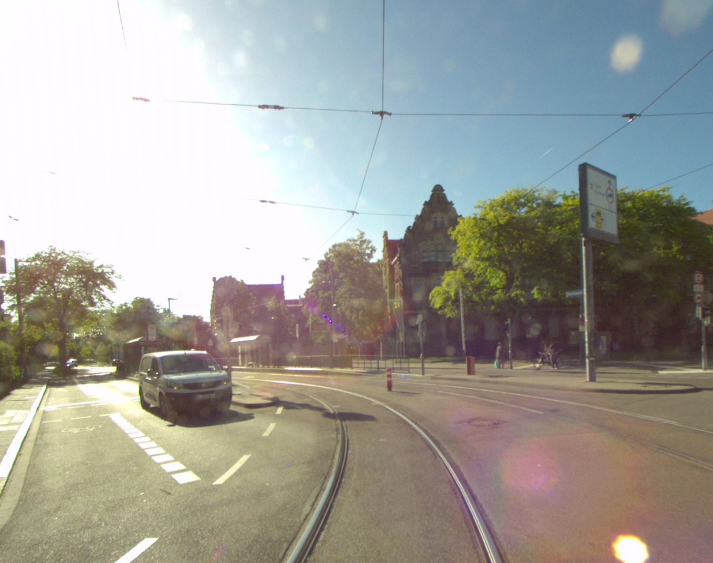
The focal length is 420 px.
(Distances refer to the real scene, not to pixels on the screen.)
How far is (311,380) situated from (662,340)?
51.0m

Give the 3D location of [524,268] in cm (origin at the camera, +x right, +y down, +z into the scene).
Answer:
(1128, -79, 2827)

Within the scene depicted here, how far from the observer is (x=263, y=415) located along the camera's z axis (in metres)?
11.3

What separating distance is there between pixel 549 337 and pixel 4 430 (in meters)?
52.5

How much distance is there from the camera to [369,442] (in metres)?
7.60

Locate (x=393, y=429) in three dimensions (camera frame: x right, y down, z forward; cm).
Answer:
(82, 317, 865)

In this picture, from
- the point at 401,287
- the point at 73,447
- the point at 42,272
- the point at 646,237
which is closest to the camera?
the point at 73,447

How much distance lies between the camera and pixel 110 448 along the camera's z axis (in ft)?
26.8

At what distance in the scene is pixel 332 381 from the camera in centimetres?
2245

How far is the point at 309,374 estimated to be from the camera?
2858 cm

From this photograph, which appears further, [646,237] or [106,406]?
[646,237]

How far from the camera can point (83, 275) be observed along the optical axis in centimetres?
6311

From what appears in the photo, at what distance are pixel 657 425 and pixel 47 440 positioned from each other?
1314 cm

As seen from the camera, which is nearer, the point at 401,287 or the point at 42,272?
the point at 401,287

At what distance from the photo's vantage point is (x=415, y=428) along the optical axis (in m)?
8.75

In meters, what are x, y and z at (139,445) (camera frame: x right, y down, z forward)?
(-4.28, 3.27, 8.21)

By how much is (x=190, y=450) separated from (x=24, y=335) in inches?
1284

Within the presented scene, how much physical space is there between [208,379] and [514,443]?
822 cm

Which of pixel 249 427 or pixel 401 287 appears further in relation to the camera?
pixel 401 287

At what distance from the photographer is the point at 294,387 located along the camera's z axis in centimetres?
1913

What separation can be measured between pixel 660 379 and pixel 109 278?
64027 mm

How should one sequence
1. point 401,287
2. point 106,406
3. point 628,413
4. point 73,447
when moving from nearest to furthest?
point 73,447, point 628,413, point 106,406, point 401,287

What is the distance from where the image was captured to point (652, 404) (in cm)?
1004
